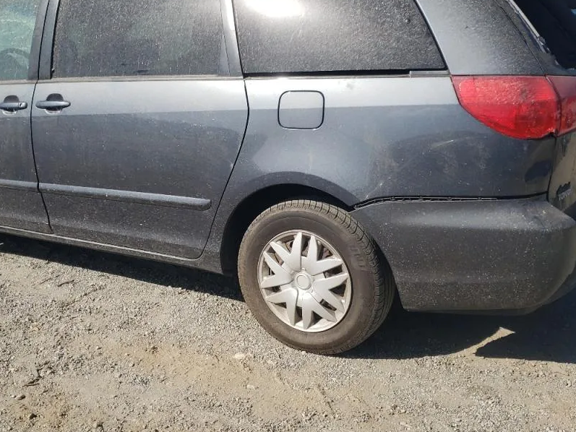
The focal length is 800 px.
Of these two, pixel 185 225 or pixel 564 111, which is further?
pixel 185 225

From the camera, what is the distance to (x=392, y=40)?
136 inches

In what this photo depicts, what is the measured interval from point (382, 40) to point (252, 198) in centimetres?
95

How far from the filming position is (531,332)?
160 inches

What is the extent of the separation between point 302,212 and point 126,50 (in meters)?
1.33

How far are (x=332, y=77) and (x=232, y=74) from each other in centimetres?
52

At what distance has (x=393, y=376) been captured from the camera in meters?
3.63

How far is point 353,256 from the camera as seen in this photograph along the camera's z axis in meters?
3.54

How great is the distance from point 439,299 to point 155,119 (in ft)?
5.24

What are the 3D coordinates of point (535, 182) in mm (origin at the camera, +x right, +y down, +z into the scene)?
(995, -137, 3306)

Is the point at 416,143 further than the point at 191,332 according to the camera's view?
No

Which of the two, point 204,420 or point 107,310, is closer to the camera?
point 204,420

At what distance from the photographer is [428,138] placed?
10.9ft

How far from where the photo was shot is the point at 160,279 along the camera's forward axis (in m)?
4.81

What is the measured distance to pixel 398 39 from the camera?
3.45 metres

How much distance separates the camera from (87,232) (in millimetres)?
4377

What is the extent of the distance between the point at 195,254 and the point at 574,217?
1787 millimetres

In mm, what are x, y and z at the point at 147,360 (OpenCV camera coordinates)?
(-665, 683, 3768)

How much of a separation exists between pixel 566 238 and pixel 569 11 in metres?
1.60

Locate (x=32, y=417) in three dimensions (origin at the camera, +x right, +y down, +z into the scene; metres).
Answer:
(-1.05, 0.83, 3.26)

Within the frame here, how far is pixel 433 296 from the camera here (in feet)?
11.6
